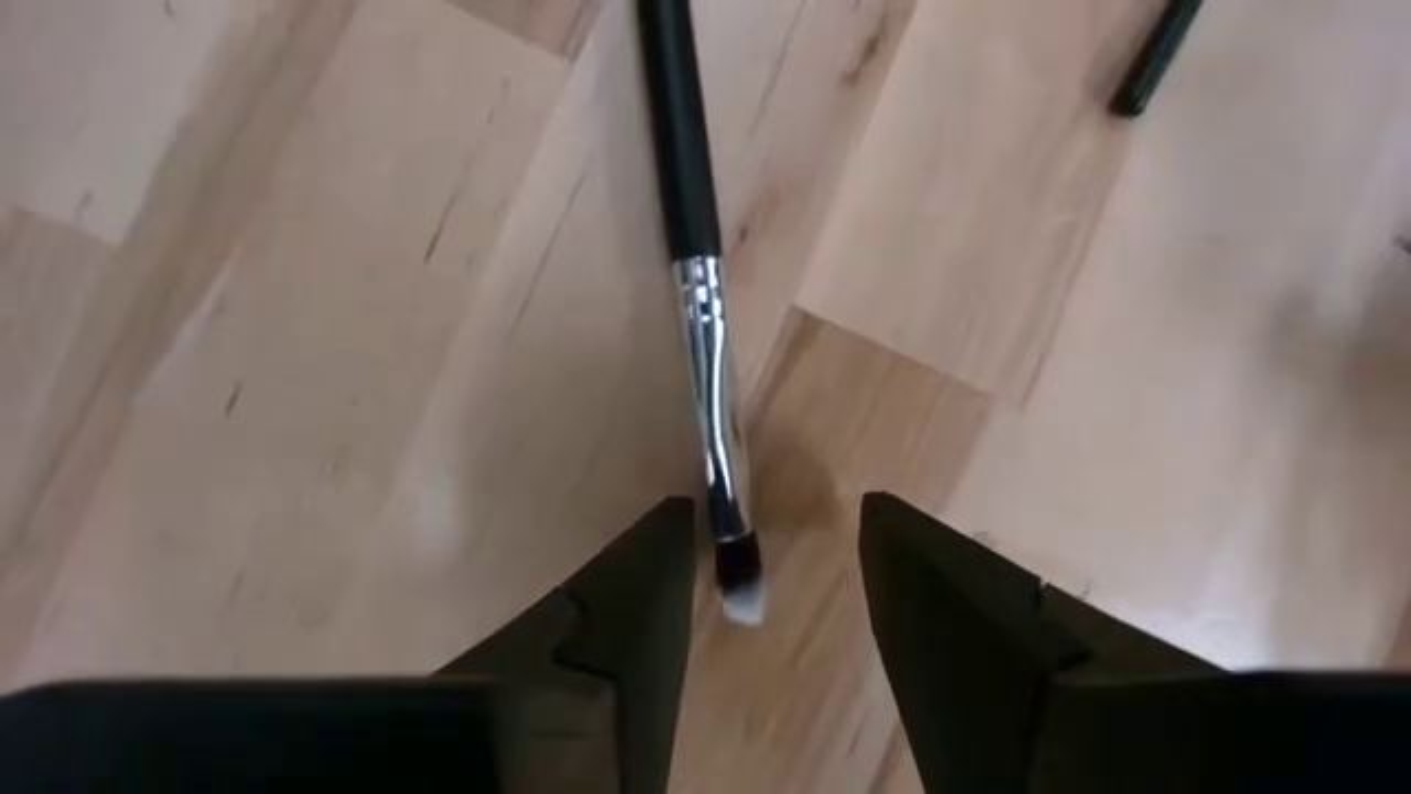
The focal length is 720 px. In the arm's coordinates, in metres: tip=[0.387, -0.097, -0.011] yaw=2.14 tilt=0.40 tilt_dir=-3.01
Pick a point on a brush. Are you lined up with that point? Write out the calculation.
Brush: pixel (708, 376)
Going straight down, the gripper lands at: (788, 518)
Error right in the picture: about -0.013 m
Error up in the picture: about 0.022 m
Picture right, in the arm's axes = (cos(yaw), sin(yaw)) = (cos(2.14), sin(2.14)) = (-0.539, 0.842)
Picture up, in the arm's axes = (-sin(yaw), cos(yaw)) = (-0.842, -0.539)
Move = error right * picture right + error up * picture up = -0.013 * (-0.539, 0.842) + 0.022 * (-0.842, -0.539) = (-0.012, -0.023) m
New position = tip + move = (0.387, -0.097) + (-0.012, -0.023) = (0.375, -0.120) m
Distance to move = sqrt((-0.012)^2 + (-0.023)^2) = 0.026 m
Lined up (within 0.02 m)? 0.026 >= 0.02, so no
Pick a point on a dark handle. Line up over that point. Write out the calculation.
Dark handle: pixel (669, 43)
Going straight down, the gripper lands at: (788, 518)
Error right in the picture: about -0.020 m
Error up in the picture: about 0.067 m
Picture right, in the arm's axes = (cos(yaw), sin(yaw)) = (cos(2.14), sin(2.14)) = (-0.539, 0.842)
Picture up, in the arm's axes = (-sin(yaw), cos(yaw)) = (-0.842, -0.539)
Move = error right * picture right + error up * picture up = -0.020 * (-0.539, 0.842) + 0.067 * (-0.842, -0.539) = (-0.046, -0.053) m
New position = tip + move = (0.387, -0.097) + (-0.046, -0.053) = (0.341, -0.150) m
Distance to move = sqrt((-0.046)^2 + (-0.053)^2) = 0.070 m
Already lined up (within 0.02 m)? 0.070 >= 0.02, so no
